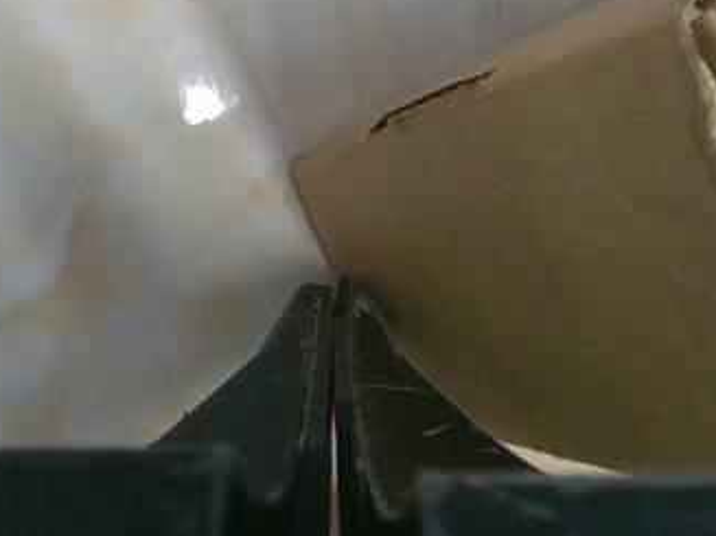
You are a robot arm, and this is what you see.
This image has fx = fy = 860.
(1) Determine whether the spot at <412, 263> is located at a distance greater than 9 cm from the camera. (yes/no)
Solution: yes
(2) camera to the spot at <246, 307> distance pls
Measure in cm.
Solution: roughly 14.8 cm
(3) Depth estimate for the spot at <452, 305>, please. Measure in cm.
Solution: roughly 12.9 cm
